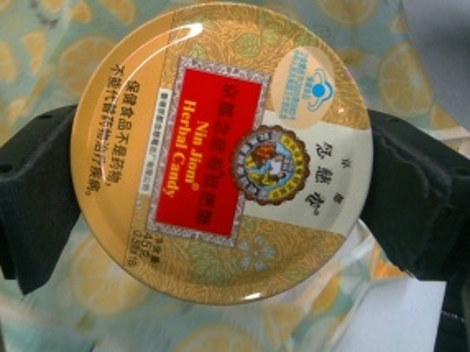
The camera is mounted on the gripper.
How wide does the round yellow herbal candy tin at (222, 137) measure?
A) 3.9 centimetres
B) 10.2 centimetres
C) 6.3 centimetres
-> C
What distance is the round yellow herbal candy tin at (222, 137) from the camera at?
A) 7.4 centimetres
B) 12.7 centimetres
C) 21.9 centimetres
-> A
